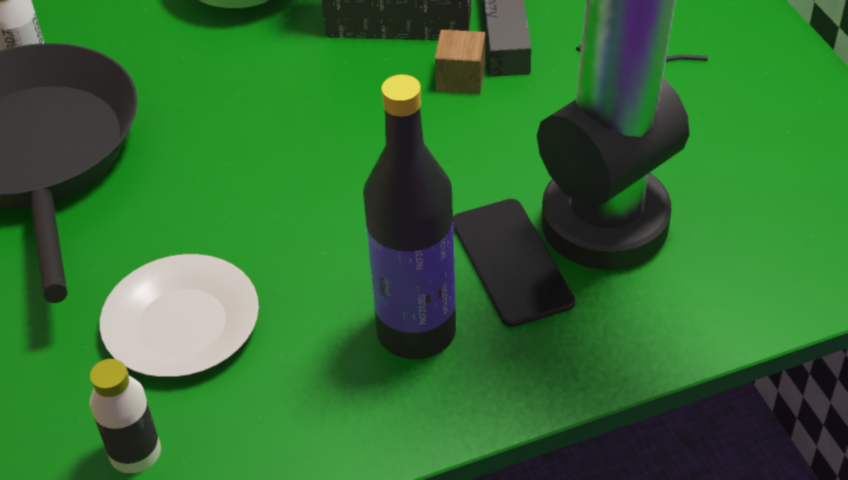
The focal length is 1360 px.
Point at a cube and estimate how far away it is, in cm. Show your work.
Location: (460, 61)
Opposite edges: (460, 31), (460, 92)
Span in the image = 92 - 31 = 61 px
Physical span ≈ 6.7 cm
Depth = focal length × physical span / span in the image = 1360 × 6.7 / 61 = 149.4 cm
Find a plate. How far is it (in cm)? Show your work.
Location: (179, 315)
Opposite edges: (101, 315), (256, 315)
Span in the image = 256 - 101 = 155 px
Physical span ≈ 14.9 cm
Depth = focal length × physical span / span in the image = 1360 × 14.9 / 155 = 130.7 cm
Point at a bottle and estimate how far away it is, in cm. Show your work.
Location: (410, 233)
Opposite edges: (366, 219), (452, 214)
Span in the image = √((452 - 366)² + (219 - 214)²) = 86 px
Physical span ≈ 7.3 cm
Depth = focal length × physical span / span in the image = 1360 × 7.3 / 86 = 115.4 cm
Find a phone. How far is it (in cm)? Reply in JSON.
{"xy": [512, 263], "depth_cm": 133.8}
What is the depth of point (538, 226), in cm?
138.1
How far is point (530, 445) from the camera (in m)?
1.21
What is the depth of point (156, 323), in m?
1.31
